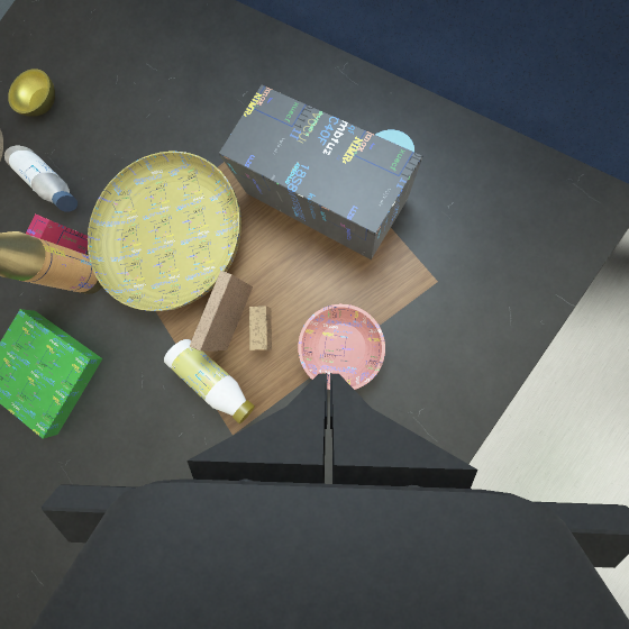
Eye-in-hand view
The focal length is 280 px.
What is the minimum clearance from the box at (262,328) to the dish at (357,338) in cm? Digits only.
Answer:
4.6
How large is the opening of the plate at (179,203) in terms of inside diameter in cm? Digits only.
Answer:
24.8
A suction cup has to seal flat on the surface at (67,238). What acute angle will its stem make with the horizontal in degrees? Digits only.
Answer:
0
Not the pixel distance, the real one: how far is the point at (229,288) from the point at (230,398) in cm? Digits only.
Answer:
14.6
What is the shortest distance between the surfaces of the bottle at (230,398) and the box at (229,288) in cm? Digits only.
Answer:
1.4
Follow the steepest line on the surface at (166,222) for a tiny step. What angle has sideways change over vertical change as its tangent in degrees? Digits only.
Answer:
90
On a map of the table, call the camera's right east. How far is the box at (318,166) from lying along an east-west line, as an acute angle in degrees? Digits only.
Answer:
31
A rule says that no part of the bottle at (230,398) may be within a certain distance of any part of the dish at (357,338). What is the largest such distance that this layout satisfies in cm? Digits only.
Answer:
8.8
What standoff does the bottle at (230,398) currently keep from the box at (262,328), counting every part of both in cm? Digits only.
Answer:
4.7
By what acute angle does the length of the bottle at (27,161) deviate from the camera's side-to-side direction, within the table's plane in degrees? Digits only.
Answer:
42
